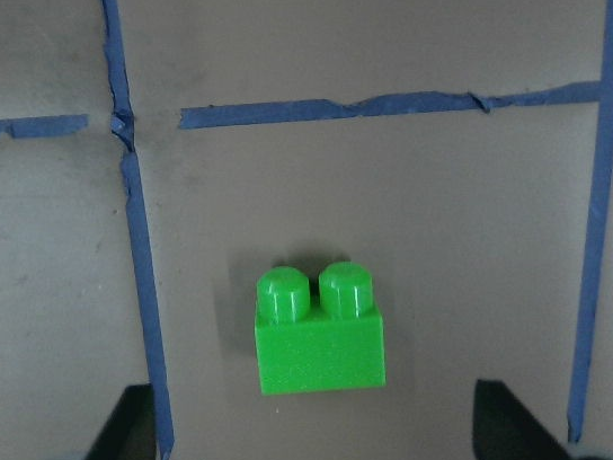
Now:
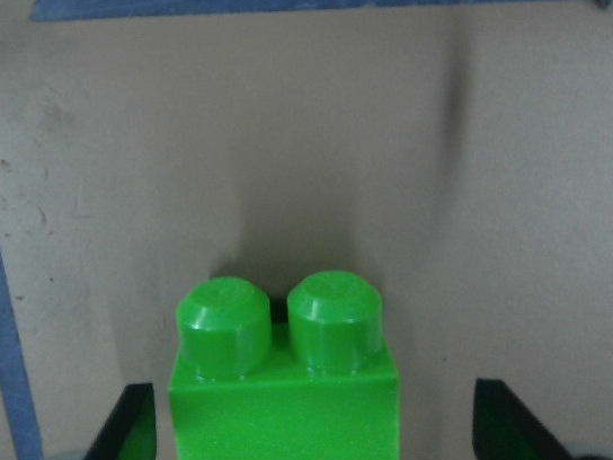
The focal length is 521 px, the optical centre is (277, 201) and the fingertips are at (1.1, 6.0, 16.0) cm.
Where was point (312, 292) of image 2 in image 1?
[332, 273]
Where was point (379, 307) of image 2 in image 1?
[370, 281]
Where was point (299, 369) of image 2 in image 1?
[326, 316]
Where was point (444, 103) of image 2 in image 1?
[403, 166]
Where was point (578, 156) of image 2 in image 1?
[482, 194]
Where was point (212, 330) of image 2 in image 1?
[278, 295]
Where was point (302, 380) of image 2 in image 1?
[328, 322]
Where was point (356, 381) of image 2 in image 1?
[359, 322]
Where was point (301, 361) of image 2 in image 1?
[327, 312]
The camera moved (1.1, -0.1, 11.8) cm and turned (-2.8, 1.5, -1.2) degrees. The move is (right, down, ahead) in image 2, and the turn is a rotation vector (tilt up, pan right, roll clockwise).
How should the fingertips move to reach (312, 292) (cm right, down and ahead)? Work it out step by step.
Match in image 1: (332, 273)
Lens distortion: small
With the camera's turn undone = (332, 273) rotated by (2.8, -1.5, 1.2) degrees = (317, 248)
Disparity in y = 248 - 292 = -44 px
Pixels from centre = 248 - 201 = 47 px
Depth = (focal length * move down - pixels from centre * move ahead) / disparity = (521 * (-0.1) - 47 * 11.8) / (-44) = (-52.1 - 554.6) / (-44) = -606.7 / (-44) = 13.8 cm
Right of the camera = (x - centre x) * depth / focal length = (312 - 277) * 13.8 / 521 = 0.9 cm
Down from the camera = (y - centre y) * depth / focal length = (292 - 201) * 13.8 / 521 = 2.4 cm
Offset = (right, down, depth) - fingertips = (0.9, 2.4, 13.8) - (1.1, 6.0, 16.0) = (-0.2, -3.6, -2.2) cm
Between the fingers? no
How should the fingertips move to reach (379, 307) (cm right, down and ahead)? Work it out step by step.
Match in image 1: (370, 281)
Lens distortion: small
With the camera's turn undone = (370, 281) rotated by (2.8, -1.5, 1.2) degrees = (354, 257)
Disparity in y = 257 - 307 = -50 px
Pixels from centre = 257 - 201 = 56 px
Depth = (focal length * move down - pixels from centre * move ahead) / disparity = (521 * (-0.1) - 56 * 11.8) / (-50) = (-52.1 - 660.8) / (-50) = -712.9 / (-50) = 14.3 cm
Right of the camera = (x - centre x) * depth / focal length = (379 - 277) * 14.3 / 521 = 2.8 cm
Down from the camera = (y - centre y) * depth / focal length = (307 - 201) * 14.3 / 521 = 2.9 cm
Offset = (right, down, depth) - fingertips = (2.8, 2.9, 14.3) - (1.1, 6.0, 16.0) = (1.7, -3.1, -1.7) cm
Between the fingers? no
